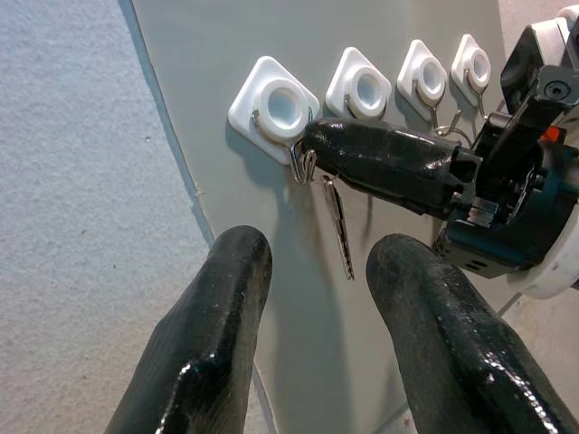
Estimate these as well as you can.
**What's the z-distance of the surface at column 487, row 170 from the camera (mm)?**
About 146 millimeters

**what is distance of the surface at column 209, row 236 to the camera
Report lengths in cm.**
About 16 centimeters

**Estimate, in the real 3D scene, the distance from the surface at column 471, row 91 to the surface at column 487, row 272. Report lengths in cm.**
About 16 centimeters

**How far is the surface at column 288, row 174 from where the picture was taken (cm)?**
About 18 centimeters

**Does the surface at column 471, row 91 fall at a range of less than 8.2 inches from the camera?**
Nope

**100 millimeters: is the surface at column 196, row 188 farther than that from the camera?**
Yep

